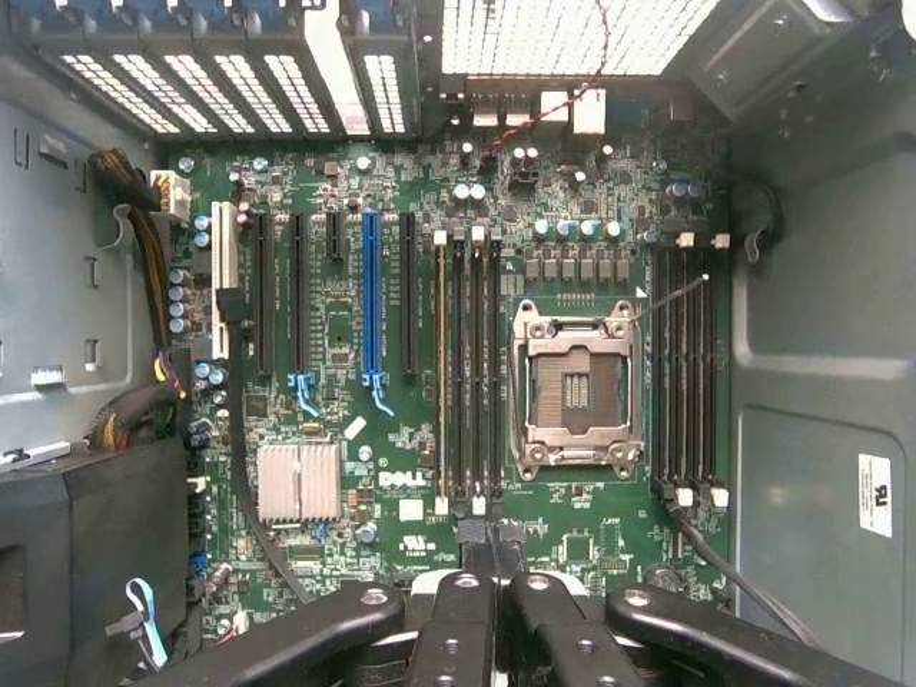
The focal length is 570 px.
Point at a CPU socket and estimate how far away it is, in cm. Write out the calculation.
Position in the image: (577, 365)
Endpoints: (576, 317), (576, 465)
Apparent size = 465 − 317 = 148 px
Physical size ≈ 8.5 cm
Depth = focal length × physical size ÷ apparent size = 570 × 8.5 ÷ 148 = 32.7 cm
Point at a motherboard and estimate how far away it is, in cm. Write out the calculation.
Position in the image: (488, 339)
Endpoints: (195, 391), (726, 351)
Apparent size = √((726 − 195)² + (391 − 351)²) = 533 px
Physical size ≈ 30.9 cm
Depth = focal length × physical size ÷ apparent size = 570 × 30.9 ÷ 533 = 33.0 cm
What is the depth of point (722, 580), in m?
0.33
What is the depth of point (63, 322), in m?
0.24
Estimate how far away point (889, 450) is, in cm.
21.7
